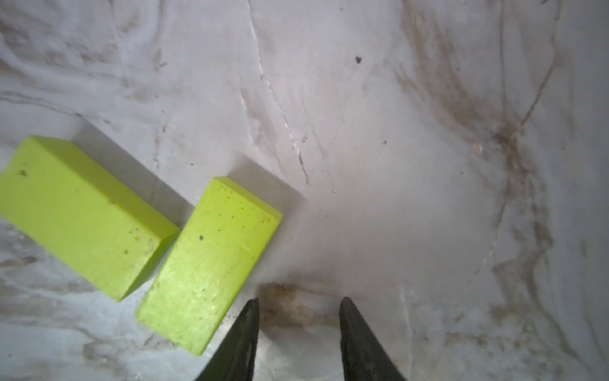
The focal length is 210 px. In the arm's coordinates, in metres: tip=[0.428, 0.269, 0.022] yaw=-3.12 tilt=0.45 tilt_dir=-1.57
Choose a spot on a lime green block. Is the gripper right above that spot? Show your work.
Lime green block: pixel (64, 200)
Where the gripper would land: (301, 308)
Error right in the picture ≈ -0.088 m
Error up in the picture ≈ 0.047 m
Picture right, in the arm's axes = (cos(yaw), sin(yaw)) = (cos(-3.12), sin(-3.12)) = (-1.000, -0.022)
Picture up, in the arm's axes = (-sin(yaw), cos(yaw)) = (0.022, -1.000)
Move = error right * picture right + error up * picture up = -0.088 * (-1.000, -0.022) + 0.047 * (0.022, -1.000) = (0.089, -0.045) m
Goal = tip + move = (0.428, 0.269) + (0.089, -0.045) = (0.517, 0.224) m
Length of the move = sqrt(0.089^2 + (-0.045)^2) = 0.100 m
Lined up (within 0.02 m)? 0.100 >= 0.02, so no
